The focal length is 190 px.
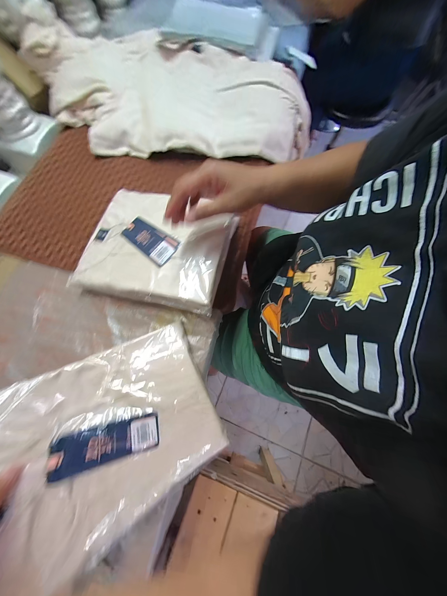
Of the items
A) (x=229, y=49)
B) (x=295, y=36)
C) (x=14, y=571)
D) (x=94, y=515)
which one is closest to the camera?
(x=14, y=571)

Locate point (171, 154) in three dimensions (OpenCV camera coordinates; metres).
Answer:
(-0.121, -0.334, 0.445)

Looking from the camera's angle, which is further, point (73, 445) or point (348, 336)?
point (73, 445)

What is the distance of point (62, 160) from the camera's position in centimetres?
44.1

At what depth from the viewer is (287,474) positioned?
793mm

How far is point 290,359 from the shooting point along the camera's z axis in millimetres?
212

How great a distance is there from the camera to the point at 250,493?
0.442 m

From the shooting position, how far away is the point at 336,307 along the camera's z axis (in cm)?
18.1

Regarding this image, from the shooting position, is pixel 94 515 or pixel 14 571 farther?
pixel 94 515

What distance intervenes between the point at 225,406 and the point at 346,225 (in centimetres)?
92.3

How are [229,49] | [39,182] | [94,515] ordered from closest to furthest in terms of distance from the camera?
[94,515], [39,182], [229,49]

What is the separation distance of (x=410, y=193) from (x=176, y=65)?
2.147 feet

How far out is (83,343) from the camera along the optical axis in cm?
33.1

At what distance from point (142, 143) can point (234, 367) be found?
22.63 inches

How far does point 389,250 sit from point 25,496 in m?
0.427

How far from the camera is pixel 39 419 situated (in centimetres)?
22.6

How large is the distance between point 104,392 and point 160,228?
0.870 ft

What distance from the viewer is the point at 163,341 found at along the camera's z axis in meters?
0.305

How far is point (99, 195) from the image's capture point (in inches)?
16.71

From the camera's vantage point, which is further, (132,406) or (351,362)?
(132,406)

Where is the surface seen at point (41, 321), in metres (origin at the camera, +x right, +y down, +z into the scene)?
(-0.328, 0.042, 0.343)

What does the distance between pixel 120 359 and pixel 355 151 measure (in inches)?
17.85

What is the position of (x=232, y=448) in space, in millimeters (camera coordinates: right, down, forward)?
(37, 648, 823)
